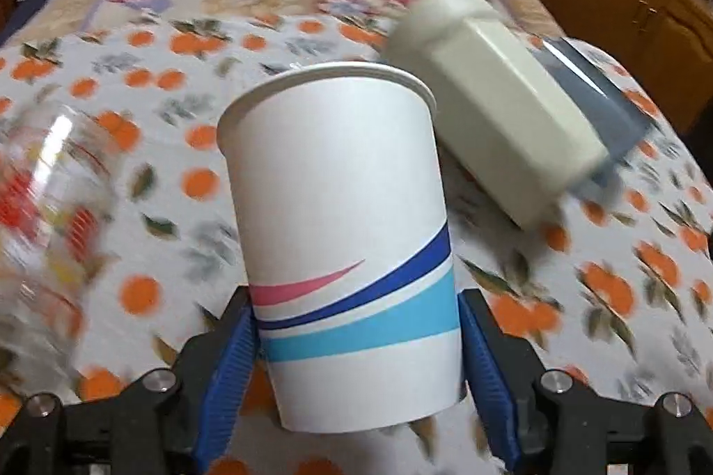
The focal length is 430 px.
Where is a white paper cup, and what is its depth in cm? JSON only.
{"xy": [345, 226], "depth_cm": 9.3}
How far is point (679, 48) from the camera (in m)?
1.088
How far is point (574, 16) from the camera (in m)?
1.535
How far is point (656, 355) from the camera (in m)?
0.207
